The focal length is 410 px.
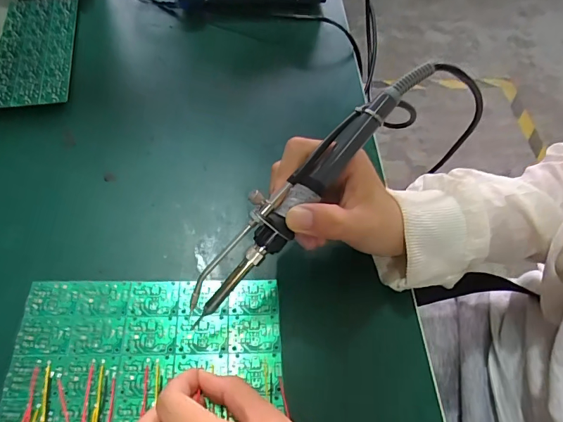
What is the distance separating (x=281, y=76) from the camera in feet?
1.460

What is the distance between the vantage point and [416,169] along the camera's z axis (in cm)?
131.1

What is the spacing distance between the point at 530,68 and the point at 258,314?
1.680 metres

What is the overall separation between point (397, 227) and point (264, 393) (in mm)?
138

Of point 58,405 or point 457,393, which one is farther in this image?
point 457,393

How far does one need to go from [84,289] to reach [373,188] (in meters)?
0.210

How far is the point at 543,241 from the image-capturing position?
0.329 metres

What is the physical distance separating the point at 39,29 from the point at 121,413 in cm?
40.3

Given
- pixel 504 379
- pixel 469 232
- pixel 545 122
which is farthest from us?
pixel 545 122

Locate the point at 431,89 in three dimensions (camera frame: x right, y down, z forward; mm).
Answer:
(512, -419, 1480)

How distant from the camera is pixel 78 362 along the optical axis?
0.256 m

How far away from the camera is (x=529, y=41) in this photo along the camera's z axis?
1643 millimetres

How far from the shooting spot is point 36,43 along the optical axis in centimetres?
41.6

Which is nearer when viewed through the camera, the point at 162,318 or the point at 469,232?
the point at 162,318

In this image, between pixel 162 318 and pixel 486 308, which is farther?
pixel 486 308

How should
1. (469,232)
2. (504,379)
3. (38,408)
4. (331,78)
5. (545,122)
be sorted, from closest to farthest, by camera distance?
(38,408), (469,232), (504,379), (331,78), (545,122)

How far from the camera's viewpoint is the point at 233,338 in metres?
0.276

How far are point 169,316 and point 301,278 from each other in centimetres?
10.6

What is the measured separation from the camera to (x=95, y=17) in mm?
477

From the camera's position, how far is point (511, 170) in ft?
4.469

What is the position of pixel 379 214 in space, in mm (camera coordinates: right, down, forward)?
(61, 3, 268)

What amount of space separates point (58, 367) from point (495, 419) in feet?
1.181

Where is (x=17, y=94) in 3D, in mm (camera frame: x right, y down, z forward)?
(-253, -112, 377)
